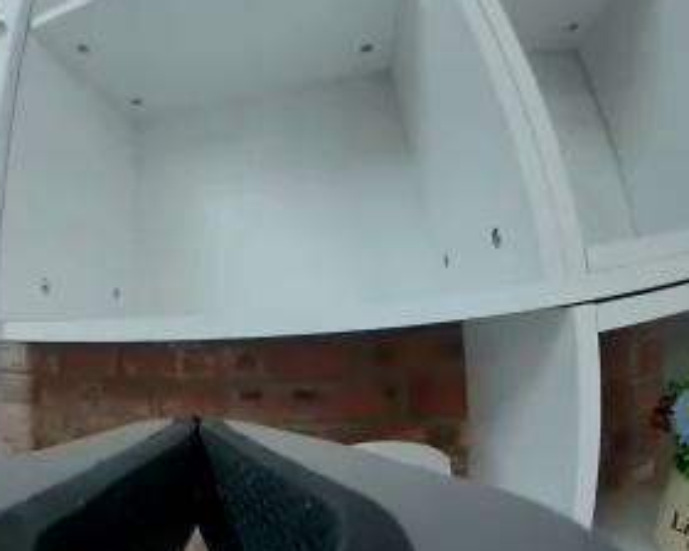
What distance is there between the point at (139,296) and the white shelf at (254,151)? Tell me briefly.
Looks like 26.2 cm.
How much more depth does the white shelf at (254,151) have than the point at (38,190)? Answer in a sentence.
That's about 21.6 cm.
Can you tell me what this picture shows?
A gripper's dark fingers are in front of an empty white shelving unit, with a red brick pattern behind its lower openings and part of a pot of flowers at the right edge.
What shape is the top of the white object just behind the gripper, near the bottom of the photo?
Rounded, like a curved rim
